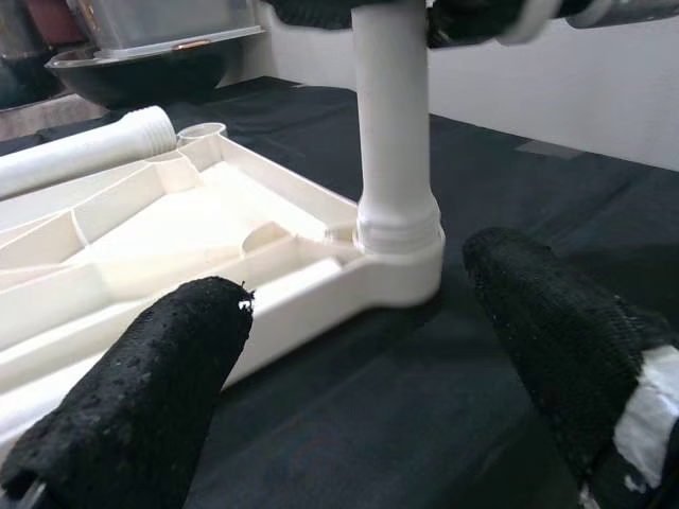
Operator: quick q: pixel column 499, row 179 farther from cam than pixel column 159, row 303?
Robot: Yep.
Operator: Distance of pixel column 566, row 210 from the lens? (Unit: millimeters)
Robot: 298
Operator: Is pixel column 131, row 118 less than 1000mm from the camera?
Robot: Yep.
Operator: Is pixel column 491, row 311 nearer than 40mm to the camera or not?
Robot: Nope.
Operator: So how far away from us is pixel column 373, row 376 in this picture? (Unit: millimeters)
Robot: 198
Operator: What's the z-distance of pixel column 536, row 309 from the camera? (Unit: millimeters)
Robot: 74
